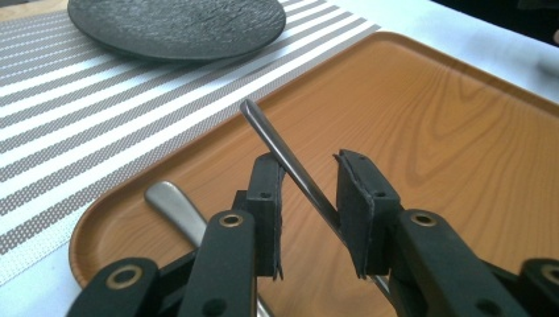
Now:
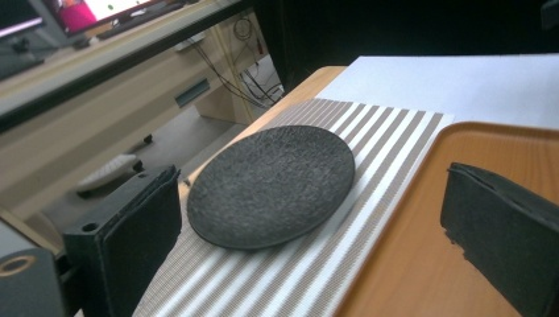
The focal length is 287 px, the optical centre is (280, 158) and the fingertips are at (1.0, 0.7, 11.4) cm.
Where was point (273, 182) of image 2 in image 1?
[196, 4]
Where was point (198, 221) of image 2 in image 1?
[79, 12]
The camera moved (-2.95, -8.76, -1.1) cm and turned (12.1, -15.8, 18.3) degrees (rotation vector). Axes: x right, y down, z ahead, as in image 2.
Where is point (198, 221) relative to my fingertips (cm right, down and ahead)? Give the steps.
Match in image 1: (79, 12)
Lens distortion: small
With the camera's turn undone = (79, 12) rotated by (-12.1, 15.8, -18.3) degrees = (167, 140)
Parallax in y = 140 - 221 = -81 px
Pixels from centre = 140 - 158 = -18 px
Depth = (focal length * move down - pixels from centre * move ahead) / parallax = (287 * (-8.76) - (-18) * (-1.1)) / (-81) = (-2514.12 - 19.8) / (-81) = -2533.92 / (-81) = 31.3 cm
Right of the camera = (x - centre x) * depth / focal length = (198 - 280) * 31.3 / 287 = -8.9 cm
Down from the camera = (y - centre y) * depth / focal length = (221 - 158) * 31.3 / 287 = 6.9 cm
Offset = (right, down, depth) - fingertips = (-8.9, 6.9, 31.3) - (1.0, 0.7, 11.4) = (-9.9, 6.2, 19.9) cm
Between the fingers? no
